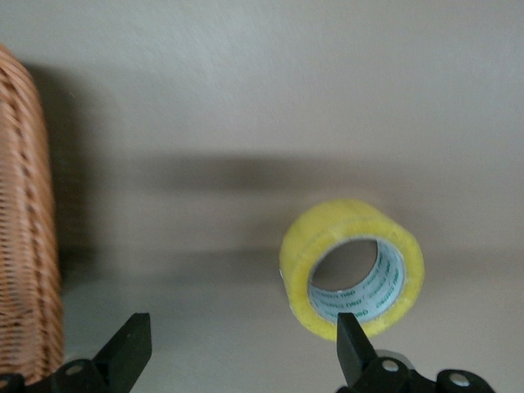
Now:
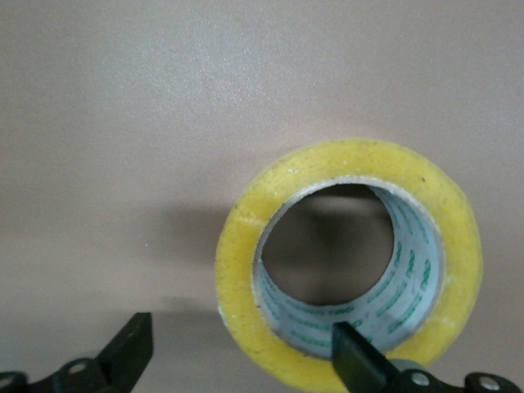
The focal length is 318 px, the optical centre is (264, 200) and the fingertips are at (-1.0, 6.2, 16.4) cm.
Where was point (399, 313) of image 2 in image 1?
[381, 295]
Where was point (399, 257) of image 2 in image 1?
[380, 262]
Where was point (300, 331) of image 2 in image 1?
[329, 310]
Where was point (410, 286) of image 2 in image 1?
[387, 281]
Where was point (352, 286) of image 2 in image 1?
[353, 278]
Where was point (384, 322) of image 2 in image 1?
[374, 301]
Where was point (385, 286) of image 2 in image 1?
[373, 278]
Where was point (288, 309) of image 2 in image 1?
[321, 298]
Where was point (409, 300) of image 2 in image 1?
[387, 289]
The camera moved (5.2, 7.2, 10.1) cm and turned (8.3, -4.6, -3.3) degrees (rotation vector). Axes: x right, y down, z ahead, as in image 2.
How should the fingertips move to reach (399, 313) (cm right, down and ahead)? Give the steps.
Match in image 1: (381, 295)
Lens distortion: small
With the camera's turn undone = (381, 295) rotated by (-8.3, 4.6, 3.3) degrees = (411, 360)
Parallax in y = 360 - 313 = 47 px
Pixels from centre = 360 - 200 = 160 px
Depth = (focal length * move down - pixels from centre * move ahead) / parallax = (318 * 7.2 - 160 * 10.1) / 47 = (2289.6 - 1616) / 47 = 673.6 / 47 = 14.3 cm
Right of the camera = (x - centre x) * depth / focal length = (399 - 264) * 14.3 / 318 = 6.1 cm
Down from the camera = (y - centre y) * depth / focal length = (313 - 200) * 14.3 / 318 = 5.1 cm
Offset = (right, down, depth) - fingertips = (6.1, 5.1, 14.3) - (-1.0, 6.2, 16.4) = (7.1, -1.1, -2.1) cm
Between the fingers? no
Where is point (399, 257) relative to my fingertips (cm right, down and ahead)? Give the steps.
Match in image 1: (380, 262)
Lens distortion: small
With the camera's turn undone = (380, 262) rotated by (-8.3, 4.6, 3.3) degrees = (410, 323)
Parallax in y = 323 - 257 = 66 px
Pixels from centre = 323 - 200 = 123 px
Depth = (focal length * move down - pixels from centre * move ahead) / parallax = (318 * 7.2 - 123 * 10.1) / 66 = (2289.6 - 1242.3) / 66 = 1047.3 / 66 = 15.9 cm
Right of the camera = (x - centre x) * depth / focal length = (399 - 264) * 15.9 / 318 = 6.8 cm
Down from the camera = (y - centre y) * depth / focal length = (257 - 200) * 15.9 / 318 = 2.9 cm
Offset = (right, down, depth) - fingertips = (6.8, 2.9, 15.9) - (-1.0, 6.2, 16.4) = (7.8, -3.3, -0.5) cm
Between the fingers? no
